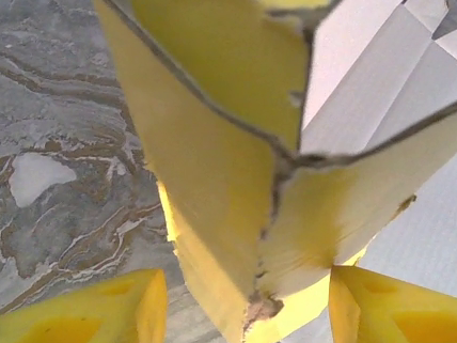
What vertical correction in the tool frame aligns the tool tip with the paper box at (221, 1)? No need to be exact.
Answer: 66 mm up
For the paper box at (221, 1), what's the left/right correction for the gripper? No need to be exact.
Answer: 3 mm left
